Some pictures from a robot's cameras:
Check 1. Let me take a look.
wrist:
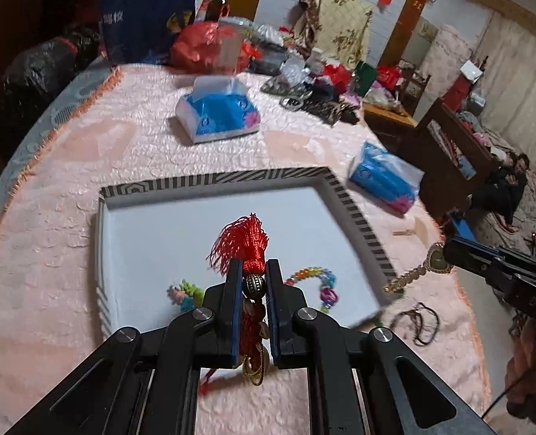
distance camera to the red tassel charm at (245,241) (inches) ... 5
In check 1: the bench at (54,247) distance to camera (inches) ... 8
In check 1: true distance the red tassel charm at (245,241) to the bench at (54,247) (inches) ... 10
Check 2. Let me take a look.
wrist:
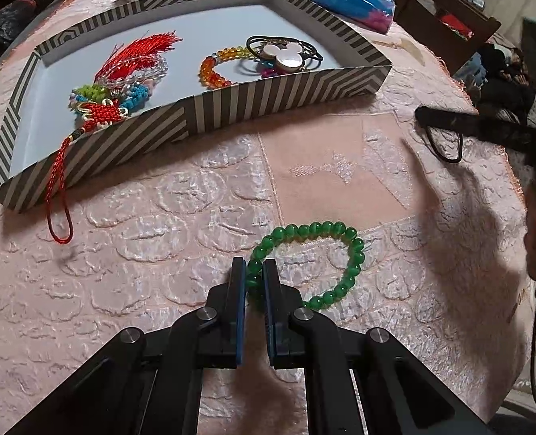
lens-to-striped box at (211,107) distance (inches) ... 5
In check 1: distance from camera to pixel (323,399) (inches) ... 2
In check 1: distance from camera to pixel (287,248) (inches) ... 12
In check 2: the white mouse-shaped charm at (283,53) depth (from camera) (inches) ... 7
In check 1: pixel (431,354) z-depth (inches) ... 10
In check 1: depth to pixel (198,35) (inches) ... 19
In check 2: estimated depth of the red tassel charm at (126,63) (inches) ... 7
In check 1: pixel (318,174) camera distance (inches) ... 15
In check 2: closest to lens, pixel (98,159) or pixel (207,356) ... pixel (207,356)
